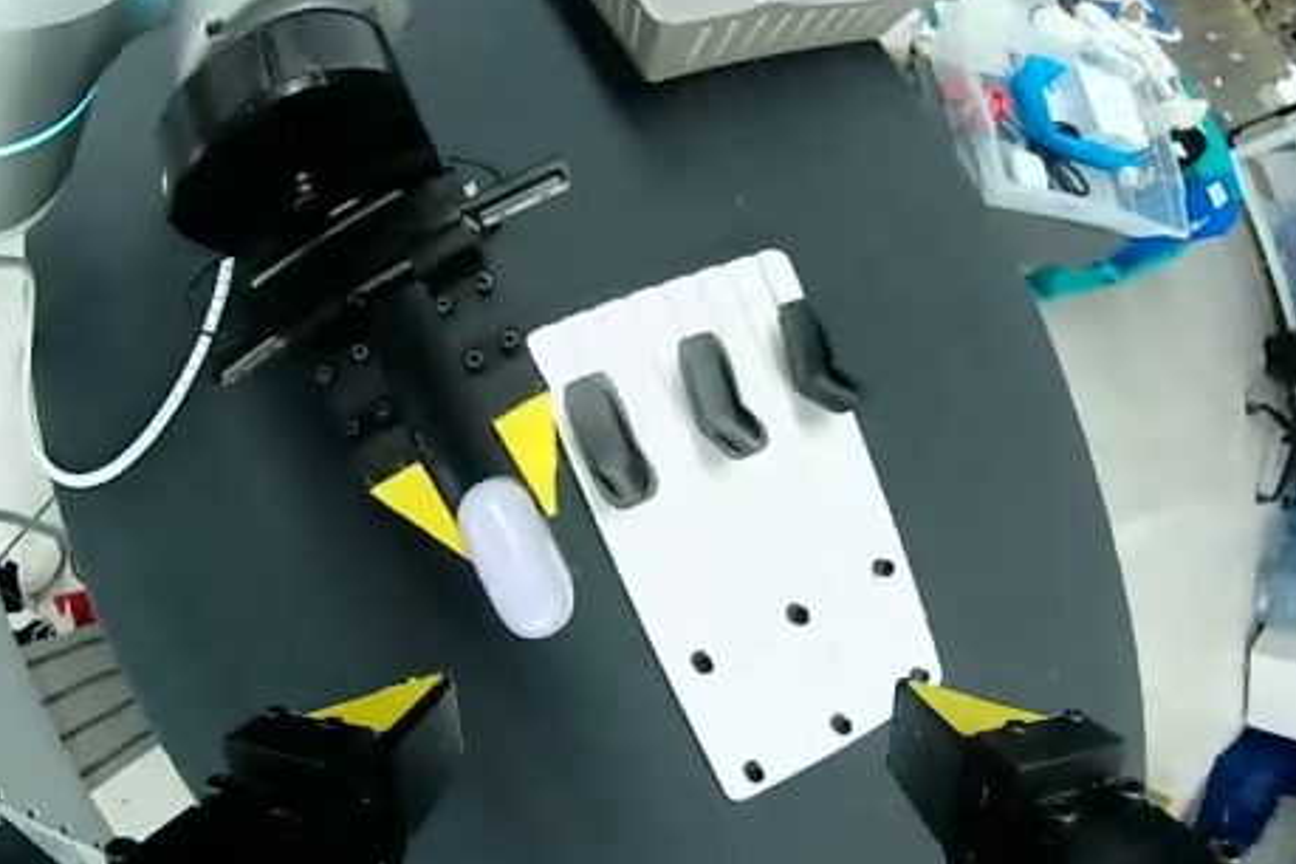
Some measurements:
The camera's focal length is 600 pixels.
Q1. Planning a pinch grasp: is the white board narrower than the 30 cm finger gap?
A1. Yes

